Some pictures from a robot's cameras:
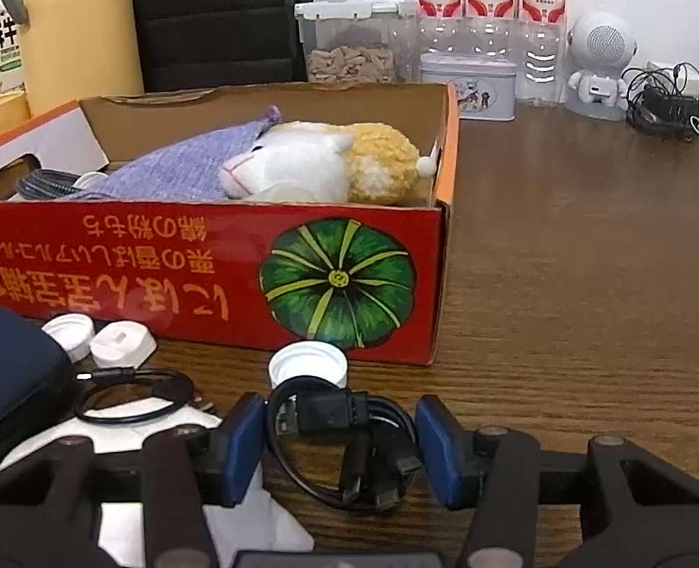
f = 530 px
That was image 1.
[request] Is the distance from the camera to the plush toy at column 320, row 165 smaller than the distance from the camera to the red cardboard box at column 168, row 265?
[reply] no
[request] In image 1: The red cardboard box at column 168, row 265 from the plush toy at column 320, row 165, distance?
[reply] 3.3in
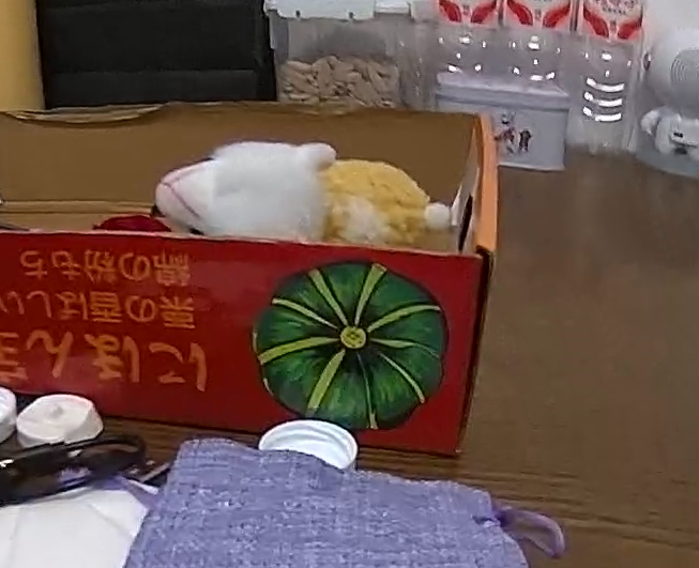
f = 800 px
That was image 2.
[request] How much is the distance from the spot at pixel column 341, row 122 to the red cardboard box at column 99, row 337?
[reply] 9.1in
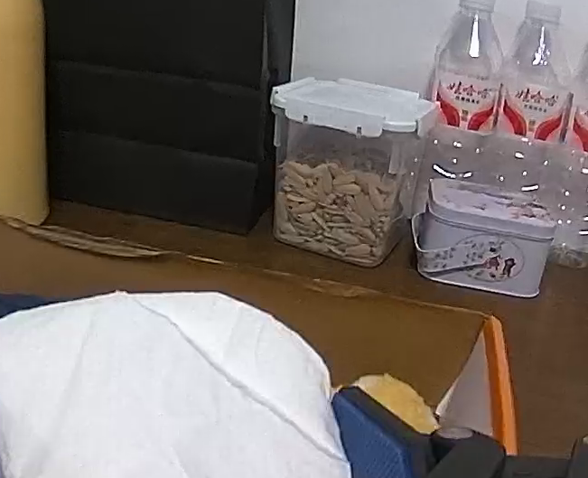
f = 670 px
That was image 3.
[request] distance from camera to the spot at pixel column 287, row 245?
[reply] 22.1in
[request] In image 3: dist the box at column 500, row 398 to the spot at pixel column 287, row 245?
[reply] 12.2in
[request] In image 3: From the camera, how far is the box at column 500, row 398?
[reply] 10.7in
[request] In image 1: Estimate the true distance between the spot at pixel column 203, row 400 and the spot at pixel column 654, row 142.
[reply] 20.8in
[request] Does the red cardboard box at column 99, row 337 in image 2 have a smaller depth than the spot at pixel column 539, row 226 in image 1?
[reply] yes
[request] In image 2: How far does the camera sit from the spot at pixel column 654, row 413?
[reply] 11.3in
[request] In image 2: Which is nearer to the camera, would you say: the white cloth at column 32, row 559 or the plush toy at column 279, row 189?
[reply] the white cloth
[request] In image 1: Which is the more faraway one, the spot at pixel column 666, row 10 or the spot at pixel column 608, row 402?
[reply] the spot at pixel column 666, row 10
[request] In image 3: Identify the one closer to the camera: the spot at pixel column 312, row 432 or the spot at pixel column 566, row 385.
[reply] the spot at pixel column 312, row 432
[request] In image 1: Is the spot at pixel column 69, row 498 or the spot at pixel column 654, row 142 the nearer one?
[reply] the spot at pixel column 69, row 498
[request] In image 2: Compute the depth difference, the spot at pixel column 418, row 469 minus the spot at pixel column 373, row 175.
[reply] -4.6in
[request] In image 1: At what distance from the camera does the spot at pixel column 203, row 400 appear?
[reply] 7.9in
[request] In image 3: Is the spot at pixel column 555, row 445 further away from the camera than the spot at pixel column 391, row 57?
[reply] no
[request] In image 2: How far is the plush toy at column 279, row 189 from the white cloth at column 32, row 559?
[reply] 6.1in
